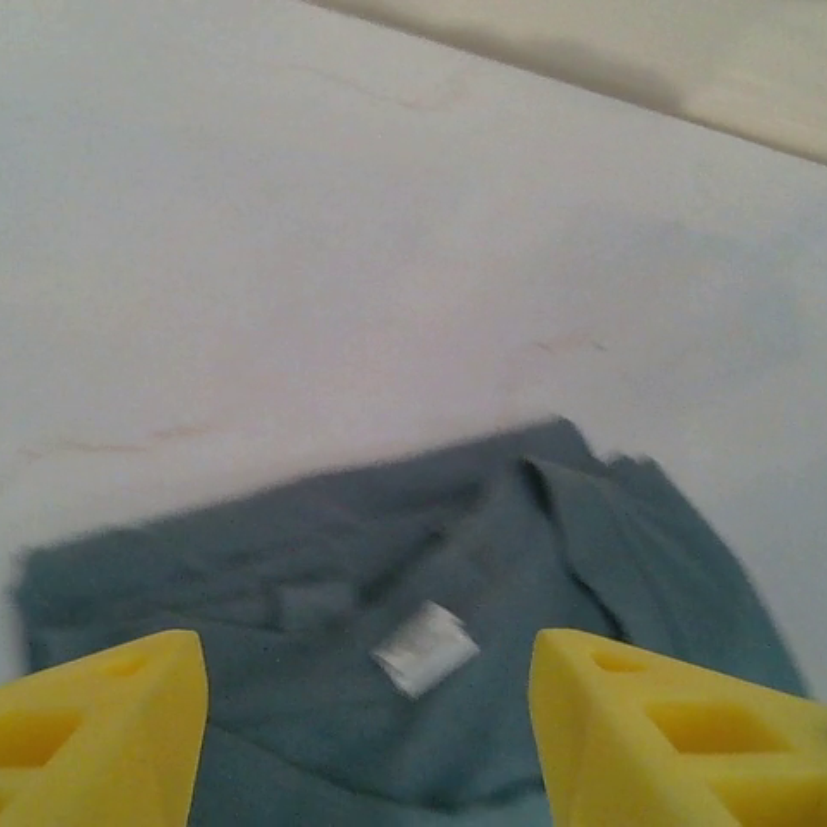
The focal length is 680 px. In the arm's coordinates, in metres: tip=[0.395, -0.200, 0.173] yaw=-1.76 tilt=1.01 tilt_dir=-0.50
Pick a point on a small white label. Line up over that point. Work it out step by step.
Small white label: at (421, 648)
Going straight down, the gripper lands at: (160, 727)
Gap right in the image ≈ 0.069 m
Gap up in the image ≈ 0.021 m
Image right, in the arm's axes = (cos(yaw), sin(yaw)) = (cos(-1.76), sin(-1.76)) = (-0.188, -0.982)
Image up, in the arm's axes = (-sin(yaw), cos(yaw)) = (0.982, -0.188)
Move = gap right · image right + gap up · image up = 0.069 · (-0.188, -0.982) + 0.021 · (0.982, -0.188) = (0.008, -0.072) m
Goal = tip + move = (0.395, -0.200) + (0.008, -0.072) = (0.403, -0.272) m
Length of the move = √(0.008² + (-0.072)²) = 0.072 m
Lined up already (within 0.02 m)? 0.072 ≥ 0.02, so no
